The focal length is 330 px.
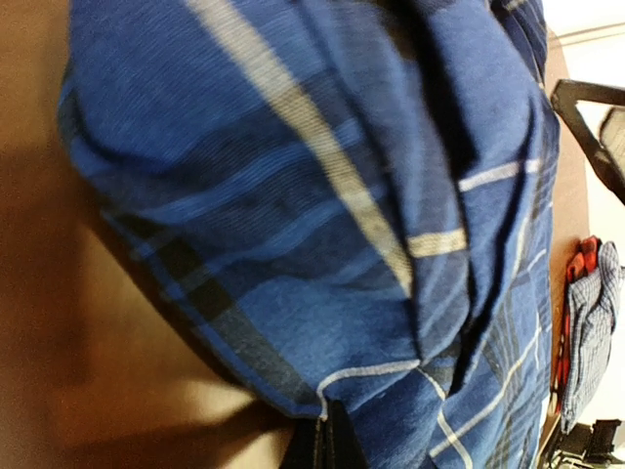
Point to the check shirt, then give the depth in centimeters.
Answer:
[591,322], 30.8 centimeters

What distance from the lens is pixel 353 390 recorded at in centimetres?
8.5

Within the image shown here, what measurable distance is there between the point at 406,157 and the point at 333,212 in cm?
2.1

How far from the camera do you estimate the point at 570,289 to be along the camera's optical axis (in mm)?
320

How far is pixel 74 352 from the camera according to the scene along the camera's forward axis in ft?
0.196

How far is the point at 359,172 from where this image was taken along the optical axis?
69 millimetres

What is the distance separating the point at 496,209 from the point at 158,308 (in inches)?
3.93

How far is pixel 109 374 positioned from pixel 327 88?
82mm

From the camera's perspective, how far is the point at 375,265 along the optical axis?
0.247 ft

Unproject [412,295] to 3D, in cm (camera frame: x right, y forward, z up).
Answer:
(2.4, 8.2, -1.3)

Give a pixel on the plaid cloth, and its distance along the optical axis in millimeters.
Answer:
[321,195], 67 millimeters

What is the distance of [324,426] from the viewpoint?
8.1cm

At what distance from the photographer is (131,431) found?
67 millimetres

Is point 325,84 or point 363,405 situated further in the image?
point 363,405

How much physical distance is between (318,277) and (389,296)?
0.021 meters

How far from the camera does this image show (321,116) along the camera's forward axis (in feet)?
0.205

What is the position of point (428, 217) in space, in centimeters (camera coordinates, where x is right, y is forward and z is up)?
(2.7, 7.8, 0.7)

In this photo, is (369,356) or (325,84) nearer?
(325,84)
